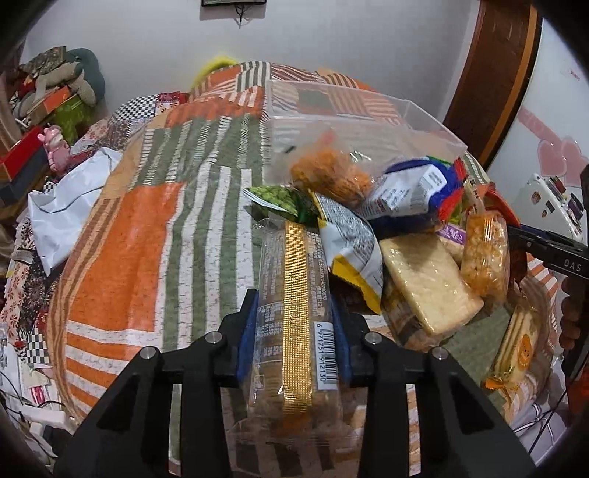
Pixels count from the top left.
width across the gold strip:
1.1 centimeters
